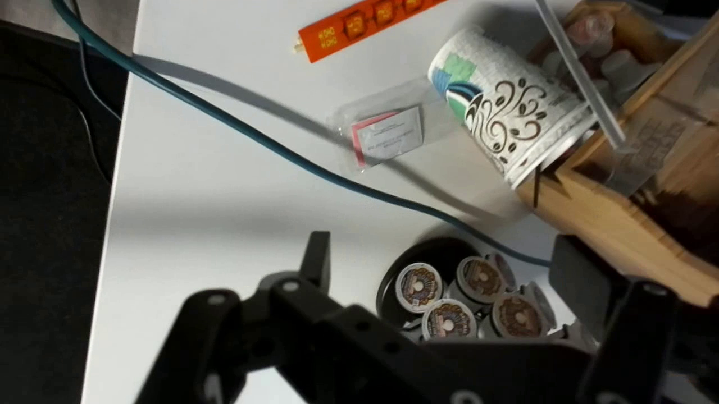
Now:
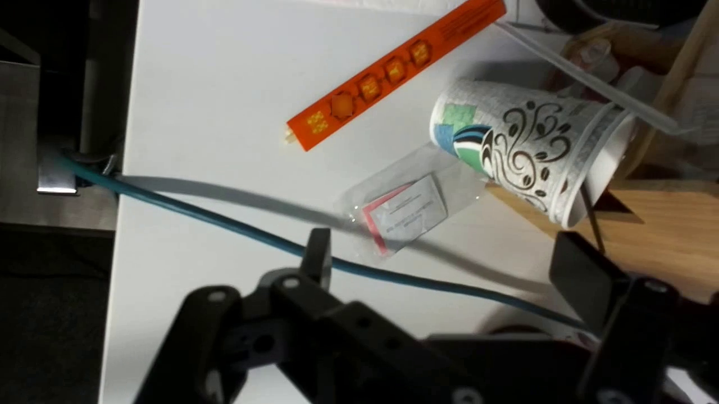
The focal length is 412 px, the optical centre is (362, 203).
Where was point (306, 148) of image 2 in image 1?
[312, 60]
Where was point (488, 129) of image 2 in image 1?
[480, 92]
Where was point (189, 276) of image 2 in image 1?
[188, 158]
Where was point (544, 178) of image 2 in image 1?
[510, 150]
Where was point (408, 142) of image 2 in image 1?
[406, 72]
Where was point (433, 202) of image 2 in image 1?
[413, 131]
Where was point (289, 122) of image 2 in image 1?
[300, 31]
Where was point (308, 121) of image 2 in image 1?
[319, 35]
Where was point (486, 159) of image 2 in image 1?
[470, 116]
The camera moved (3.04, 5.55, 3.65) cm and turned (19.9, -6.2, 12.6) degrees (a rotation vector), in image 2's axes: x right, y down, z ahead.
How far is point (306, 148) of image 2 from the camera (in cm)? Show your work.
In image 1: (312, 60)
Lens distortion: small
Without the rotation = (312, 60) rotated by (-19.9, 6.2, -12.6) degrees = (345, 217)
Shift in y = 217 - 148 = 69 px
Pixels from centre = 217 - 203 = 14 px
Depth = (focal length * move down - pixels from centre * move ahead) / shift = (412 * 5.55 - 14 * 3.65) / 69 = (2286.6 - 51.1) / 69 = 2235.5 / 69 = 32.4 cm
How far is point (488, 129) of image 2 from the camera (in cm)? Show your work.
In image 1: (480, 92)
Lens distortion: small
Without the rotation = (480, 92) rotated by (-19.9, 6.2, -12.6) degrees = (512, 208)
Shift in y = 208 - 129 = 79 px
Pixels from centre = 208 - 203 = 5 px
Depth = (focal length * move down - pixels from centre * move ahead) / shift = (412 * 5.55 - 5 * 3.65) / 79 = (2286.6 - 18.25) / 79 = 2268.35 / 79 = 28.7 cm
